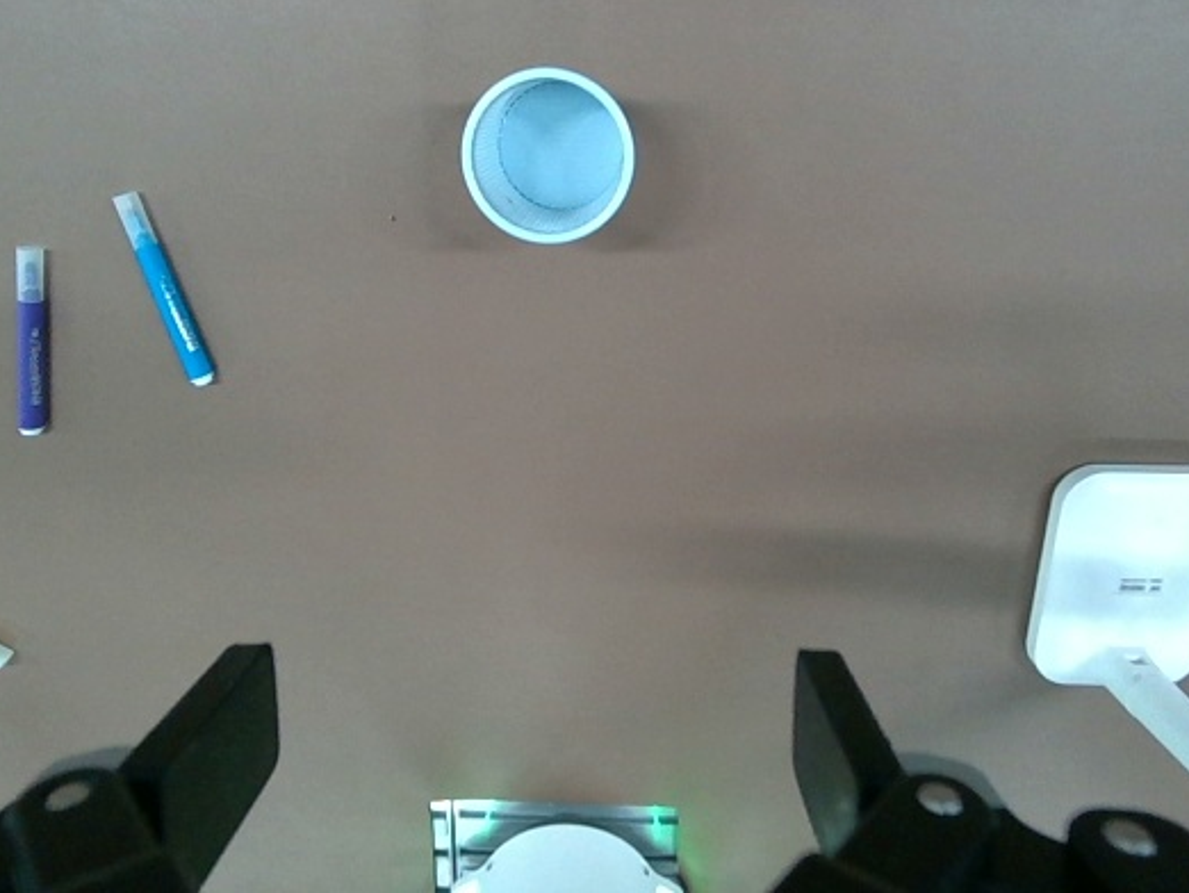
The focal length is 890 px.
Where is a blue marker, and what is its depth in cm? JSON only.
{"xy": [156, 267], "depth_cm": 57.3}
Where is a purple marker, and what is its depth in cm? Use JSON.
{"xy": [35, 392], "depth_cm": 59.9}
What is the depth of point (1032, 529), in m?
0.618
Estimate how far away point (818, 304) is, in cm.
57.6
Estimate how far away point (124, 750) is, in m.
0.693
